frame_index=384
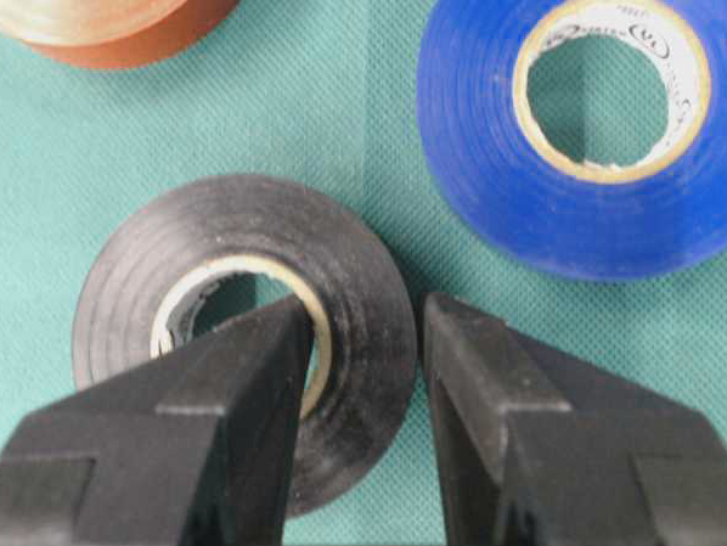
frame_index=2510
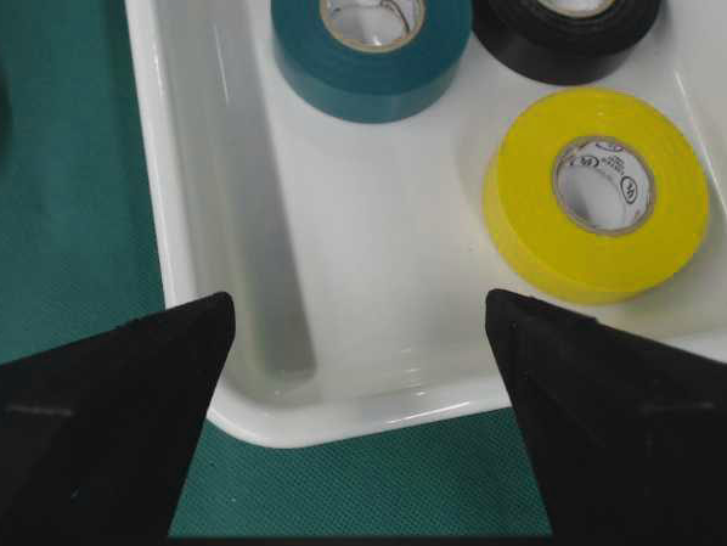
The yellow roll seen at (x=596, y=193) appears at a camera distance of 28.4 cm.
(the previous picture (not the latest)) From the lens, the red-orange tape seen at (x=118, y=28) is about 16.0 cm away.
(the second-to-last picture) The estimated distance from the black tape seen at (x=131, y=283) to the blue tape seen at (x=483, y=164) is 7.2 cm.
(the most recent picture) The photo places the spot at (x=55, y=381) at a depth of 9.8 cm.
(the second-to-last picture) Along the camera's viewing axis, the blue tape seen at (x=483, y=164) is 15.4 cm out.
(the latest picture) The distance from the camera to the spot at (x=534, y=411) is 13.1 cm.
